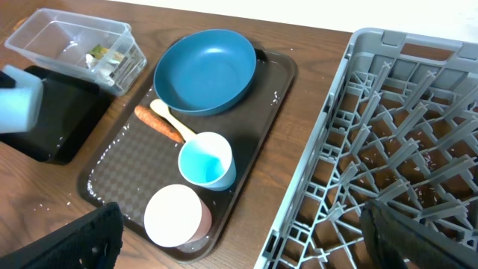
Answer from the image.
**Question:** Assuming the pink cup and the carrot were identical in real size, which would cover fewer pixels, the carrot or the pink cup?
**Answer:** the carrot

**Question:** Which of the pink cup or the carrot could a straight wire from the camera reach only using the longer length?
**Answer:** the carrot

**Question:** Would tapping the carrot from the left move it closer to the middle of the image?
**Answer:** yes

